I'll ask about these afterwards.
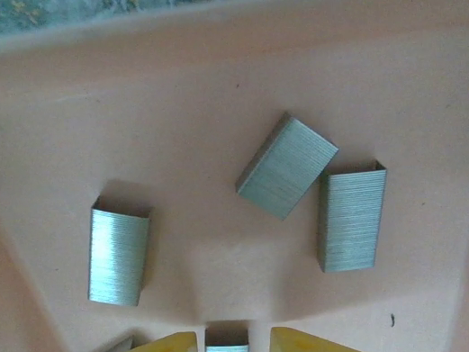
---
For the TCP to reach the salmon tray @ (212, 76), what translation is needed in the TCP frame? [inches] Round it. 0 inches left, 3 inches up, 0 inches forward
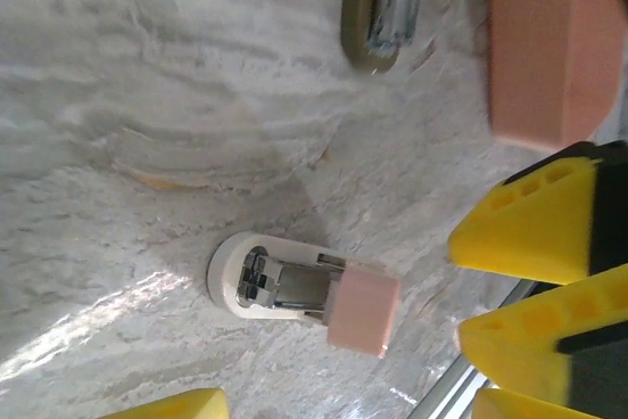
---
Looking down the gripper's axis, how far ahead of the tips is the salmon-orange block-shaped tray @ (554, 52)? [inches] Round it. 7 inches
